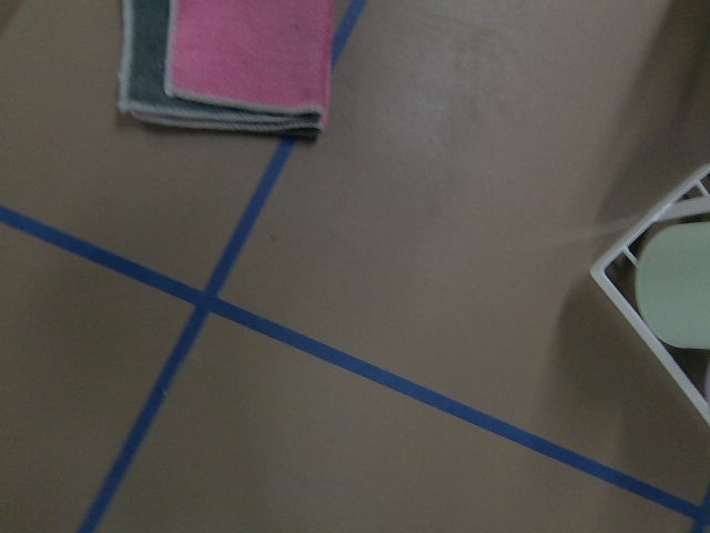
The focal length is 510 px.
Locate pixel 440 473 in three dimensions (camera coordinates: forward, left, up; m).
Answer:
(0.365, -0.061, -0.149)

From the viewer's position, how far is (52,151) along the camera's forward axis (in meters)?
0.325

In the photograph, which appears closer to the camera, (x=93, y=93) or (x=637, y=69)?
(x=93, y=93)

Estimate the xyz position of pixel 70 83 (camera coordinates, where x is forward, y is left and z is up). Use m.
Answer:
(0.327, 0.183, 0.116)

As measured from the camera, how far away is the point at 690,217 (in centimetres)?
37.4

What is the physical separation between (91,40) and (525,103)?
0.301 metres

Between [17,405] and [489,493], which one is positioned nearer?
[17,405]

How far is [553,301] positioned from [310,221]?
0.188m

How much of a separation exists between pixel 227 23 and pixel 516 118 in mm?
213

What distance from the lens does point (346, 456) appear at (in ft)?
1.165

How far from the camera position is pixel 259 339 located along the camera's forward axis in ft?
1.138

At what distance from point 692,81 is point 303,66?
302 millimetres

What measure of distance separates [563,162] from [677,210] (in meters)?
0.086

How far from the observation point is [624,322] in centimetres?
38.7

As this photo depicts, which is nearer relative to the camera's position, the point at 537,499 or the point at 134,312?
the point at 134,312

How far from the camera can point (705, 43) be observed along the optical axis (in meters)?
0.399

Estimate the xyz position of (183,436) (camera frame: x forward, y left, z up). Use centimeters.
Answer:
(34.0, 11.4, -11.4)

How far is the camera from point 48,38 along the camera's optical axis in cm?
32.6

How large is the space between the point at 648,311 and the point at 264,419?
0.276 metres

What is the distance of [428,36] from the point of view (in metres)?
0.365

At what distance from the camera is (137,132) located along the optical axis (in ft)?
1.091
